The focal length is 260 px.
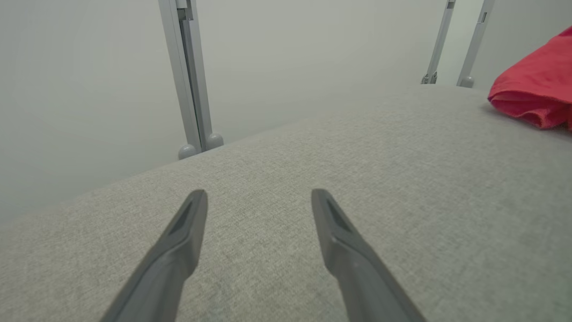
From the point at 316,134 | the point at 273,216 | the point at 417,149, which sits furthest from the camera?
the point at 316,134

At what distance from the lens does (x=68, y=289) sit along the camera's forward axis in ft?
0.387

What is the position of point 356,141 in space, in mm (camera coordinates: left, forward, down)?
(-72, 276, -19)

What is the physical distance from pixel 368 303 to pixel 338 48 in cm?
78.1

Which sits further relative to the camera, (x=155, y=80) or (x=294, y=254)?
(x=155, y=80)

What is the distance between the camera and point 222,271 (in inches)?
5.16

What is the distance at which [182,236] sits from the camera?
0.236ft

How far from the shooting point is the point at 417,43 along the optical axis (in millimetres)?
1005

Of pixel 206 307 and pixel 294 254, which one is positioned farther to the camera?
pixel 294 254

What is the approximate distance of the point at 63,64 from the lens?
36.7 cm

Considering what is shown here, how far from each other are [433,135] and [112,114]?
1.587 feet

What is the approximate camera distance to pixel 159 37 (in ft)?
1.475

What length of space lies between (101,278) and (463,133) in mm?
346

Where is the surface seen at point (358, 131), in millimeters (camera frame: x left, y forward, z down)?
(-81, 304, -33)

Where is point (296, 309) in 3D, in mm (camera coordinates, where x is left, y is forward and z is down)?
(-5, 114, 67)

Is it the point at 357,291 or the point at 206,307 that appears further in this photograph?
the point at 206,307

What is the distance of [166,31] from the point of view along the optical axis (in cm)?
45.3

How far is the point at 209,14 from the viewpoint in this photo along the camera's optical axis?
49.7 centimetres

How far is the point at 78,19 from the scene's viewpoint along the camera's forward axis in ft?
1.190

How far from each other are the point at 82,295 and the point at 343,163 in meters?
0.201

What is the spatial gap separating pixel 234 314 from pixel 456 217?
0.489ft

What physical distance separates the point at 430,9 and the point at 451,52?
216 mm

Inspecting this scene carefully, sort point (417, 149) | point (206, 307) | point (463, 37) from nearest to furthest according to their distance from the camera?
point (206, 307) → point (417, 149) → point (463, 37)
